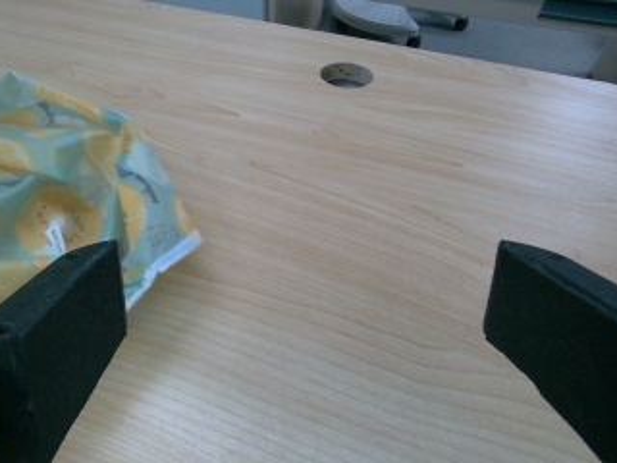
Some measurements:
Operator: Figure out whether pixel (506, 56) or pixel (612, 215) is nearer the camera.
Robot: pixel (612, 215)
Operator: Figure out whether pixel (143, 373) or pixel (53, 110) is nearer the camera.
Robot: pixel (143, 373)
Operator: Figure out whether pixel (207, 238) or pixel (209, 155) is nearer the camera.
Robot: pixel (207, 238)
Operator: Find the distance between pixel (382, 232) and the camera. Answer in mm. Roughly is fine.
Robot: 260
